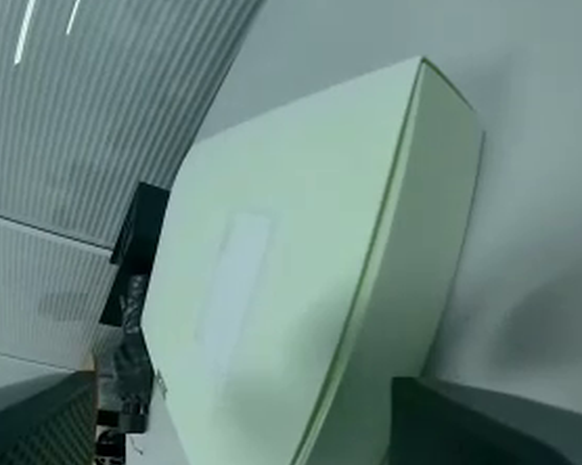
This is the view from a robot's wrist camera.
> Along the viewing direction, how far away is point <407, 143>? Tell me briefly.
Maybe 10.2 centimetres.
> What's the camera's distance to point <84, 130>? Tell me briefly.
About 61.7 centimetres from the camera.
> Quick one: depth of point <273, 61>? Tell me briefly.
About 37.7 centimetres.
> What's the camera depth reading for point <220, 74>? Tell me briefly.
Maybe 62.4 centimetres.
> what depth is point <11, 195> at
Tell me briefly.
66.3 centimetres or so.
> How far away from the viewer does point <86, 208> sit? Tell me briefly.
Depth: 76.9 centimetres.
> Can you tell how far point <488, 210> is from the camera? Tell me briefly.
Somewhere near 12.2 centimetres.
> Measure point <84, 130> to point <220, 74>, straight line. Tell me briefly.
Approximately 34.9 centimetres.
